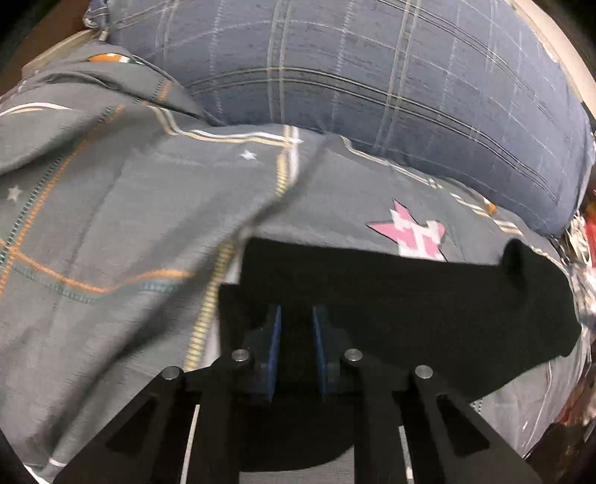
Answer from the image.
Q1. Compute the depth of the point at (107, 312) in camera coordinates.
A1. 9.7 centimetres.

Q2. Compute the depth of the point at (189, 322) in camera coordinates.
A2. 12.7 centimetres.

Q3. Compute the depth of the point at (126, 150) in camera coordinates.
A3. 17.2 centimetres.

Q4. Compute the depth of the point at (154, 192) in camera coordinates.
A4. 17.5 centimetres.

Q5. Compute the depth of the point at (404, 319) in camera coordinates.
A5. 14.2 centimetres.

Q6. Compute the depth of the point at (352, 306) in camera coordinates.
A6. 14.4 centimetres.

